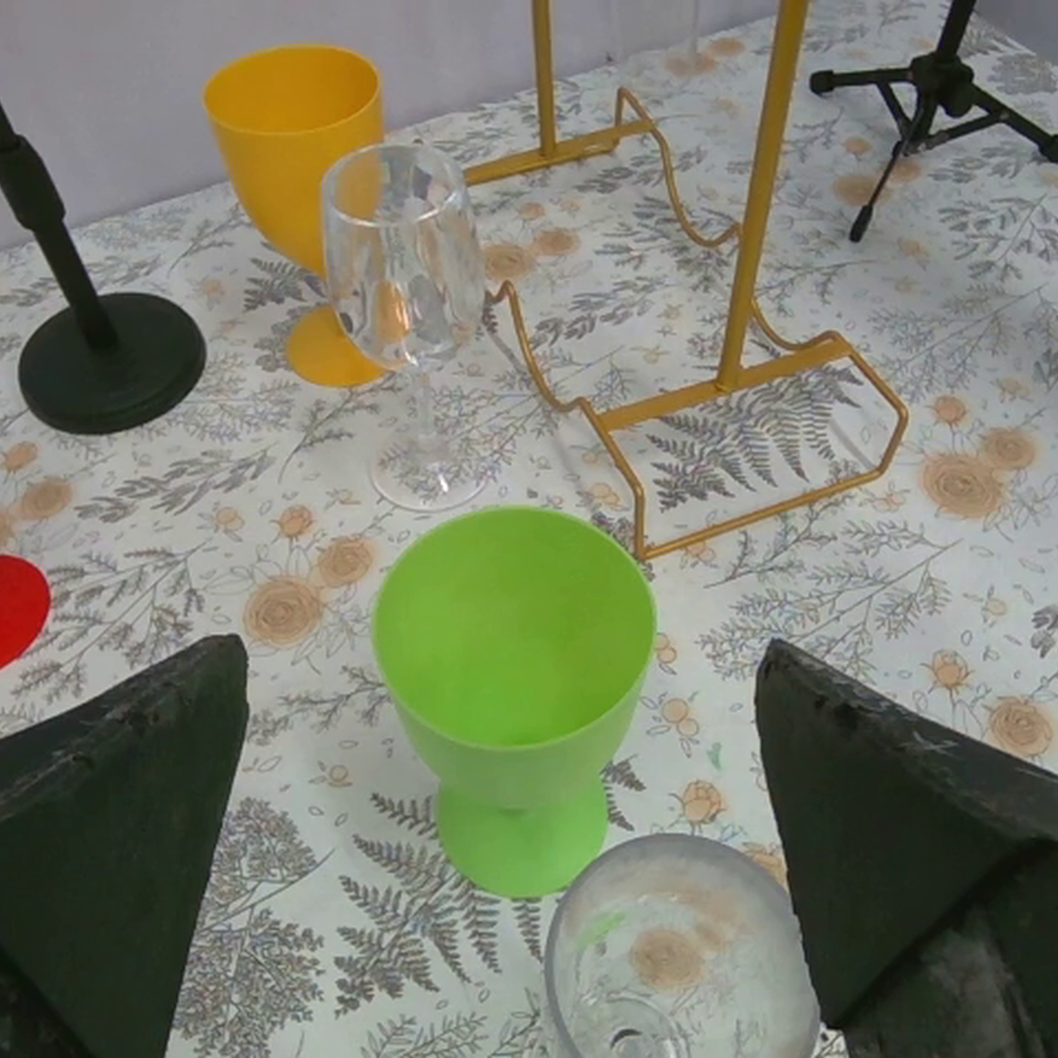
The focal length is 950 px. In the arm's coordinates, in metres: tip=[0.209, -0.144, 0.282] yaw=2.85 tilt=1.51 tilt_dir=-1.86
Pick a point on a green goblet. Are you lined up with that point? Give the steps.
Green goblet: pixel (512, 611)
Going straight down, the gripper lands at: (516, 1002)
Gap right in the picture ≈ 0.001 m
Gap up in the picture ≈ 0.105 m
Picture right, in the arm's axes = (cos(yaw), sin(yaw)) = (cos(2.85), sin(2.85)) = (-0.958, 0.287)
Picture up, in the arm's axes = (-sin(yaw), cos(yaw)) = (-0.287, -0.958)
Move = gap right × picture right + gap up × picture up = 0.001 × (-0.958, 0.287) + 0.105 × (-0.287, -0.958) = (-0.031, -0.100) m
Goal = tip + move = (0.209, -0.144) + (-0.031, -0.100) = (0.178, -0.244) m
Distance to move = √((-0.031)² + (-0.100)²) = 0.105 m
Lined up (within 0.02 m)? 0.105 ≥ 0.02, so no
